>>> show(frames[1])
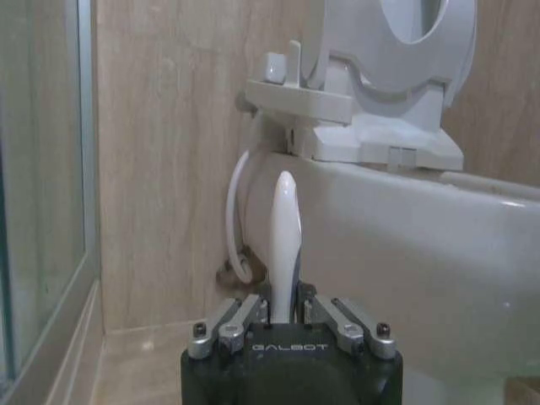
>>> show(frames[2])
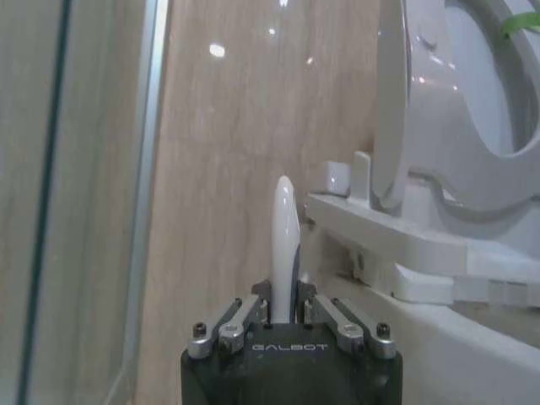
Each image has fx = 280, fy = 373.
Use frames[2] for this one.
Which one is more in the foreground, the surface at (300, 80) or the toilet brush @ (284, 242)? The toilet brush @ (284, 242).
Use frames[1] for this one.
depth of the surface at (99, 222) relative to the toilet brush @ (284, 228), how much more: The surface at (99, 222) is farther by 0.516 metres.
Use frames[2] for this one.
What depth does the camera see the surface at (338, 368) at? That's 0.111 metres.
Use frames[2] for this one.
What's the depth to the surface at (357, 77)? That's 0.800 metres.
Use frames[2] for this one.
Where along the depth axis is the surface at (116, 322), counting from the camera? It's about 0.621 metres away.
